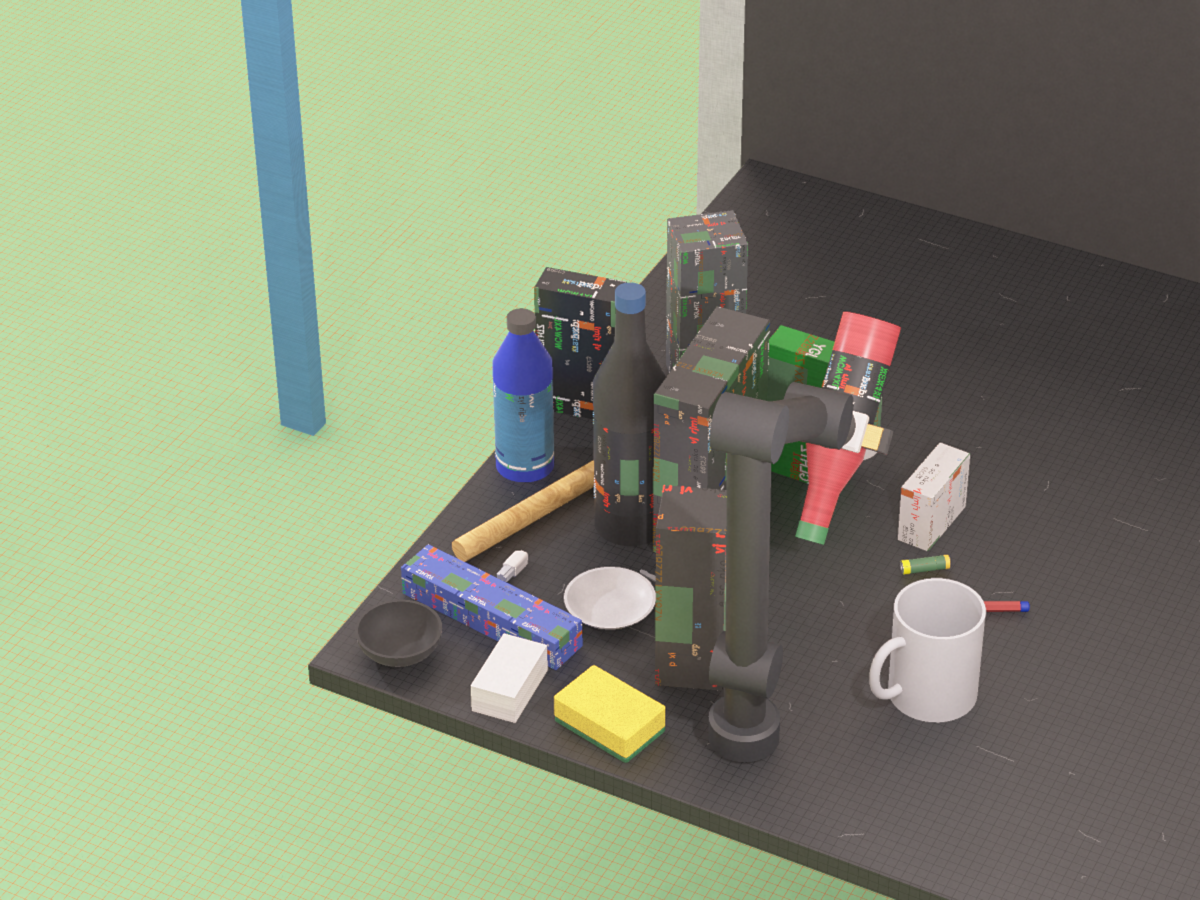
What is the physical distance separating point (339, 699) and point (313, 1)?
6.273 ft

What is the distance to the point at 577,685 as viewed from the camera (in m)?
2.915

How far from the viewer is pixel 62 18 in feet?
18.368

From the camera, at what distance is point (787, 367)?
10.252 ft

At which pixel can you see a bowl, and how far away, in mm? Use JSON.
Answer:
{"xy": [610, 597], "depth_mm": 3059}

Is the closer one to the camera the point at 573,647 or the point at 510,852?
the point at 573,647

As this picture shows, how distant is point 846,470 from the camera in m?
2.996

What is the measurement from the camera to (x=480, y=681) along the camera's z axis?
9.581 ft

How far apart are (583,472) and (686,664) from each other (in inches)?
12.75

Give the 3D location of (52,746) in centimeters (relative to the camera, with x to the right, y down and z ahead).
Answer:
(-74.9, 40.5, 408.9)

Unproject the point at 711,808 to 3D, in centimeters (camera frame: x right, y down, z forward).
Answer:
(10.6, 33.9, 283.1)

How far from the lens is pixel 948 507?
3126 mm

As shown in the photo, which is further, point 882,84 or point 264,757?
point 264,757

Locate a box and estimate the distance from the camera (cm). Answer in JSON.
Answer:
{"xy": [933, 496], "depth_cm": 307.4}

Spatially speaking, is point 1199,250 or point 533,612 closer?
point 533,612

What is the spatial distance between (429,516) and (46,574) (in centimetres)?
56.8

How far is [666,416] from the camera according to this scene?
3000mm

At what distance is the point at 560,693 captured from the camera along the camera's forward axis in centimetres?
290.6

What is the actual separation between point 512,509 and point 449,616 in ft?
0.508
